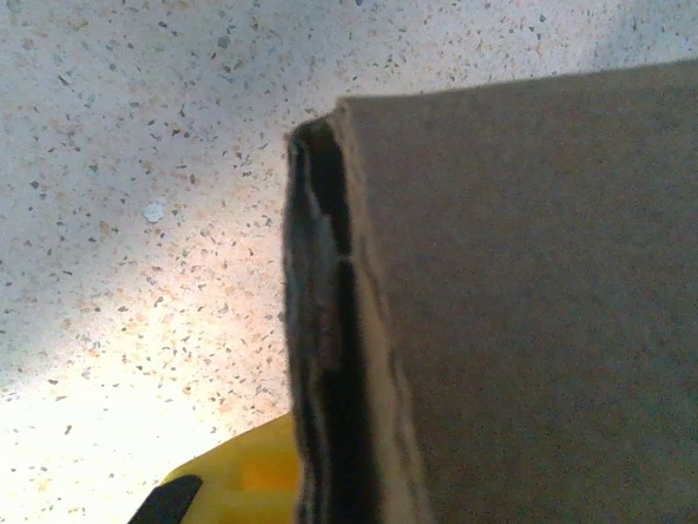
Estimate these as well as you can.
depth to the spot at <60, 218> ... 0.165 meters
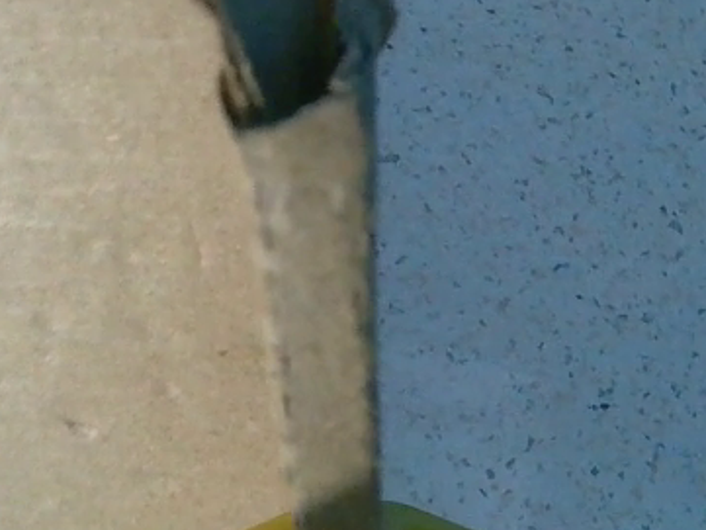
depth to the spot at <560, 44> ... 0.274 meters
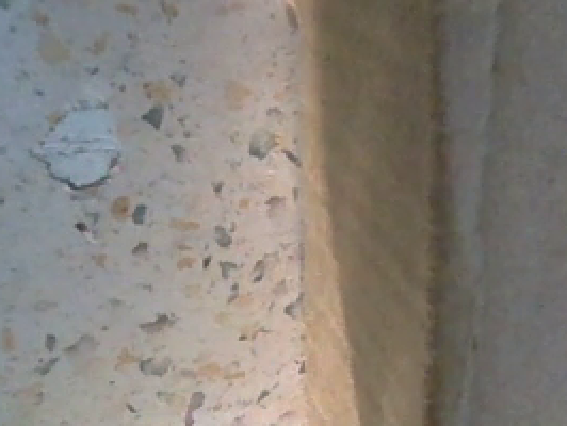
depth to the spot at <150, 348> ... 0.098 meters
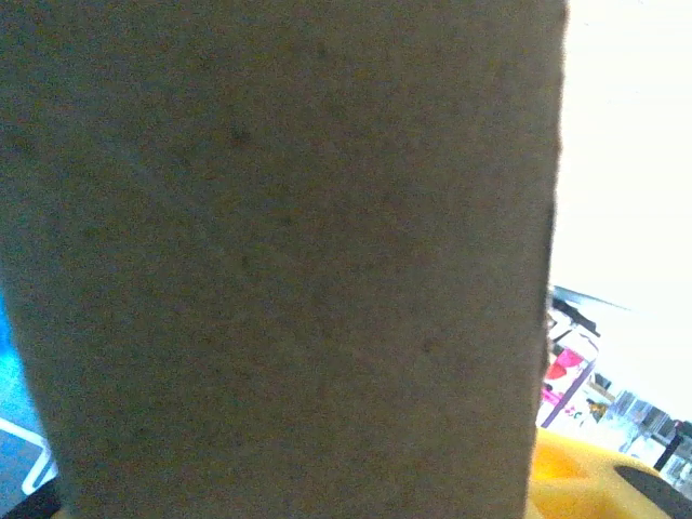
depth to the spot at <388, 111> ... 0.050 meters
